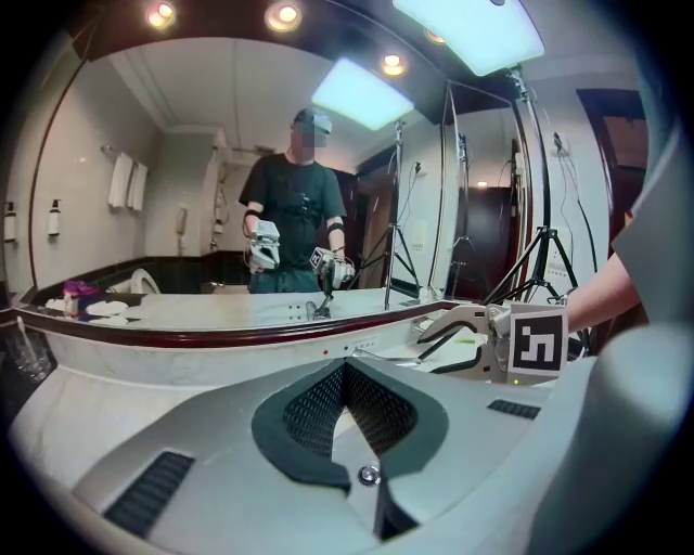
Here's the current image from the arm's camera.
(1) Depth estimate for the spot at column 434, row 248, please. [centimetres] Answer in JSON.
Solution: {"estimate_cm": 89.7}
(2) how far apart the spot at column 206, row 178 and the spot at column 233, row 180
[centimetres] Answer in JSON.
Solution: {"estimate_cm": 52.0}
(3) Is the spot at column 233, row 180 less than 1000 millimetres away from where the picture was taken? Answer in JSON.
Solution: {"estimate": false}
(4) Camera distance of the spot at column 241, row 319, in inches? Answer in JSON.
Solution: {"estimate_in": 21.4}
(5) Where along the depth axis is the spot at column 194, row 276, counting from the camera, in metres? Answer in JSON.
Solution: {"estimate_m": 1.268}
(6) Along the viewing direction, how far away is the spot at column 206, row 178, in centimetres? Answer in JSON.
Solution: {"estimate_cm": 112.1}
